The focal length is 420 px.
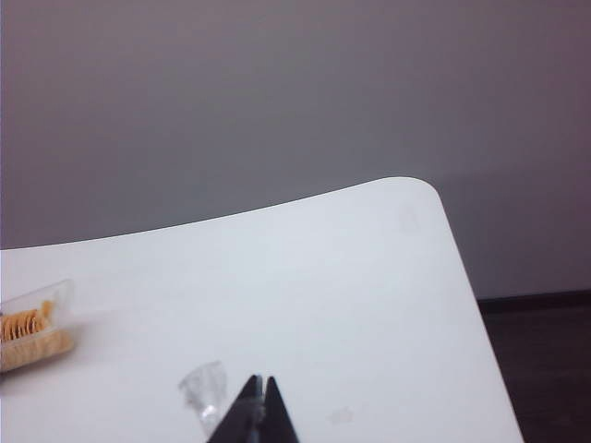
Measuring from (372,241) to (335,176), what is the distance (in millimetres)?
429

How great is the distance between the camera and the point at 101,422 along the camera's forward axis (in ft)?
1.055

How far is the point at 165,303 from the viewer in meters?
0.407

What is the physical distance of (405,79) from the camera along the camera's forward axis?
2.241 ft

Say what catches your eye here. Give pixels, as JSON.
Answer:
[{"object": "small clear plastic scrap", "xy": [204, 389]}]

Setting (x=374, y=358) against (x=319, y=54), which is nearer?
(x=374, y=358)

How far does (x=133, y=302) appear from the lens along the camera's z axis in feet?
1.373

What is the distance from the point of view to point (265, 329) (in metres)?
0.354

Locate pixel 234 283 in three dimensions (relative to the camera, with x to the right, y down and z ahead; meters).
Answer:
(-0.065, 0.062, 0.406)

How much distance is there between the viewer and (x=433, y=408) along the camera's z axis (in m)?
0.271

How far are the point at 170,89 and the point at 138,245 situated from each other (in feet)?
1.095

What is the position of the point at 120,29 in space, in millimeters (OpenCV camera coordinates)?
(-275, -290, 644)

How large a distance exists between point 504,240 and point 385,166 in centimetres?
34.7

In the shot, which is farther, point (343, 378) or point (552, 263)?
point (552, 263)

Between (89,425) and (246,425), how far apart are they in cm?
30.9

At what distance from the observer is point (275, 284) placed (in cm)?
39.2

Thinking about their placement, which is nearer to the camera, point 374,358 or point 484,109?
point 374,358

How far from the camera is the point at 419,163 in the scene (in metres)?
0.795
